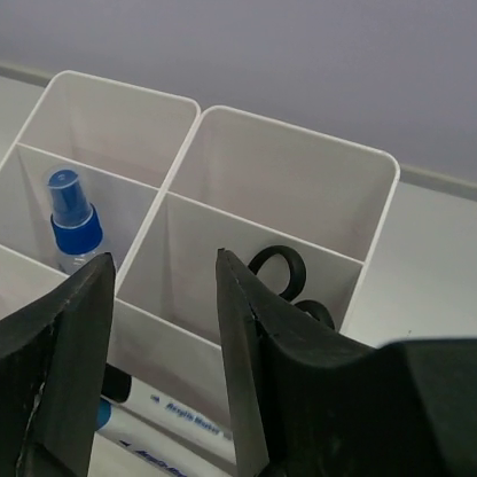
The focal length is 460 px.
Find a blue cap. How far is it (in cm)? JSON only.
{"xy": [75, 219], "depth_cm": 20.8}
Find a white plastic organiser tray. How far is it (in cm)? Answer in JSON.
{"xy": [184, 184], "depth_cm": 23.3}
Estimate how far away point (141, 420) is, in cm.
19.3
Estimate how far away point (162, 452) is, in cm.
18.5
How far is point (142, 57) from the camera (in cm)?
48.6
